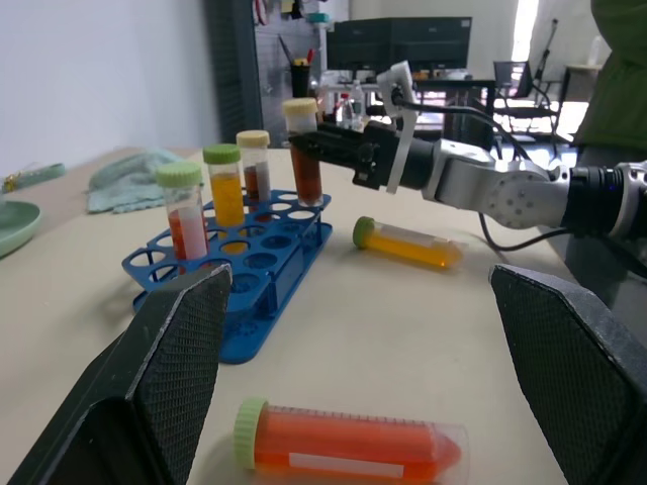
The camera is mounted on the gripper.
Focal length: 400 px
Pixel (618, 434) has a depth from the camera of 6.0 cm.
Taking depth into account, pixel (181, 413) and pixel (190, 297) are 2.1 cm apart.
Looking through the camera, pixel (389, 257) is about 41.4 cm away.
